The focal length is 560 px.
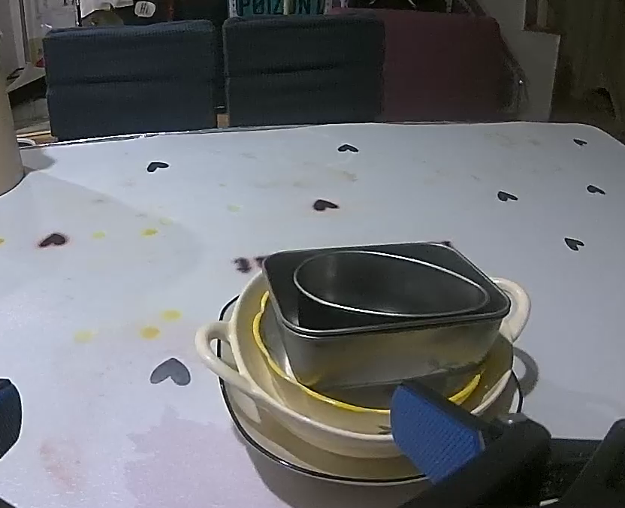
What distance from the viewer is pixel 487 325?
12.74 inches

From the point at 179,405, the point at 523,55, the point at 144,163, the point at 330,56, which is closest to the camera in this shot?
the point at 179,405

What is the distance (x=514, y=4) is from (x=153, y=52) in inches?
74.84

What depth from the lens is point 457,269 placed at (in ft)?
1.21

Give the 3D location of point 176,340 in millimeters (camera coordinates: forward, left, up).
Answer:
(427, 105, -68)

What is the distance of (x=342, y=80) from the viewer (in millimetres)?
1249

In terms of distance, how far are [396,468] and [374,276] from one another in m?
0.13

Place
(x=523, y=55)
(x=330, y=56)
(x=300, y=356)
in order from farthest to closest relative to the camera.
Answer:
(x=523, y=55)
(x=330, y=56)
(x=300, y=356)

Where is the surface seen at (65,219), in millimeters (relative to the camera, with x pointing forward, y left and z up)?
(574, 268, 39)

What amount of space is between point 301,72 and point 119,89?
399mm

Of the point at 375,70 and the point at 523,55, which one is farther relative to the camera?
the point at 523,55

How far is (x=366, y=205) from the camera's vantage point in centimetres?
63.0

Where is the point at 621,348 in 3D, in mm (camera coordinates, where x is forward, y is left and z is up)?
(440, -277, -80)

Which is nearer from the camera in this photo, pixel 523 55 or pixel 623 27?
pixel 523 55

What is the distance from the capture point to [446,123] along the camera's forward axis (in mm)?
877

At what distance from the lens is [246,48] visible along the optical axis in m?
1.13

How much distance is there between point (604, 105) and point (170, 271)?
3261 mm

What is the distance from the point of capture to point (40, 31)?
2.23 meters

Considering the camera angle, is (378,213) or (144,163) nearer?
(378,213)

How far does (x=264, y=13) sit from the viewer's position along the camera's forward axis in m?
2.09

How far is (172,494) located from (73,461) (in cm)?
6.9

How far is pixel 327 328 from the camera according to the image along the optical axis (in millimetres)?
304

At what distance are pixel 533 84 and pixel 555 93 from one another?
0.53 meters
